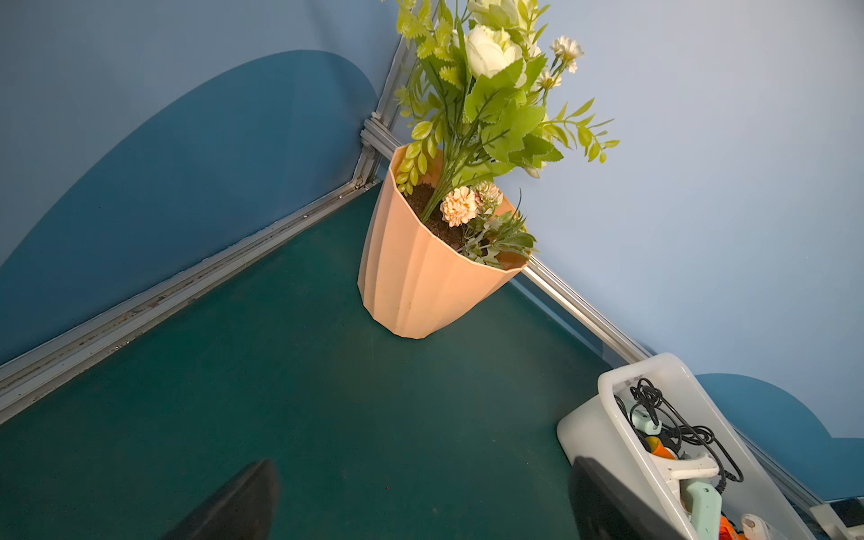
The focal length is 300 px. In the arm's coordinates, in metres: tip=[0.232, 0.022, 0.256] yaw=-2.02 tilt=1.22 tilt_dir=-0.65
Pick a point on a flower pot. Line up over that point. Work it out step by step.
Flower pot: pixel (421, 285)
Going straight down, the gripper lands at: (291, 527)
Error right in the image ~ 0.063 m
Error up in the image ~ 0.189 m
Image right, in the arm's axes = (cos(yaw), sin(yaw)) = (cos(-2.02), sin(-2.02)) = (-0.434, -0.901)
Image up, in the arm's axes = (-sin(yaw), cos(yaw)) = (0.901, -0.434)
Move = error right * image right + error up * image up = 0.063 * (-0.434, -0.901) + 0.189 * (0.901, -0.434) = (0.143, -0.139) m
New position = tip + move = (0.232, 0.022) + (0.143, -0.139) = (0.375, -0.117) m
Length of the move = sqrt(0.143**2 + (-0.139)**2) = 0.199 m
Already lined up (within 0.02 m)? 0.199 >= 0.02, so no
